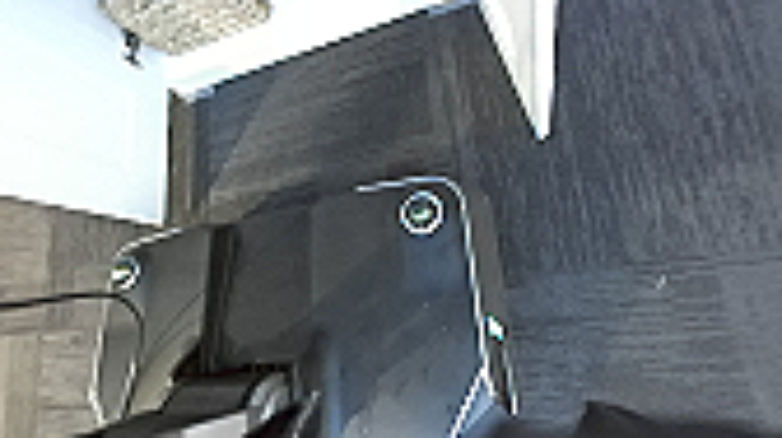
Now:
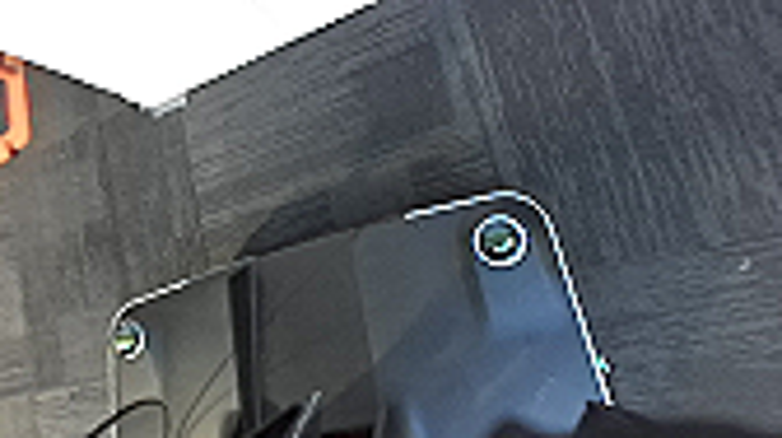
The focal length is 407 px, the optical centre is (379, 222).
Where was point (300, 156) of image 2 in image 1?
[299, 149]
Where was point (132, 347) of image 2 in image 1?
[127, 276]
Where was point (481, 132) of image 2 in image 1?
[451, 144]
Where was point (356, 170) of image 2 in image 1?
[343, 165]
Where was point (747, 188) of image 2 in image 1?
[669, 215]
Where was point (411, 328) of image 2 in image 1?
[344, 279]
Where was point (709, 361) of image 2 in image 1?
[622, 364]
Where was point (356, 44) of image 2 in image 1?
[360, 58]
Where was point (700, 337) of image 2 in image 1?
[616, 344]
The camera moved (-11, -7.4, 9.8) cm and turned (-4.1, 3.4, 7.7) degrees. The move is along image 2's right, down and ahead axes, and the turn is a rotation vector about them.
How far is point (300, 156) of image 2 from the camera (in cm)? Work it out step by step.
Same point in image 1: (299, 149)
Lens distortion: small
Corrected for the turn = (299, 149) rotated by (4.1, -3.4, -7.7) degrees = (261, 131)
Shift in x = 261 - 300 = -39 px
Pixels from centre = 261 - 379 = -118 px
Depth = (focal length * move right - pixels from centre * move ahead) / shift = (407 * (-11) - (-118) * 9.8) / (-39) = (-4477 - (-1156.4)) / (-39) = -3320.6 / (-39) = 85.1 cm
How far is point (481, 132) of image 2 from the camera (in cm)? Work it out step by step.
Same point in image 1: (451, 144)
Lens distortion: small
Corrected for the turn = (451, 144) rotated by (4.1, -3.4, -7.7) degrees = (414, 107)
Shift in x = 414 - 481 = -67 px
Pixels from centre = 414 - 379 = 35 px
Depth = (focal length * move right - pixels from centre * move ahead) / shift = (407 * (-11) - 35 * 9.8) / (-67) = (-4477 - 343) / (-67) = -4820 / (-67) = 71.9 cm
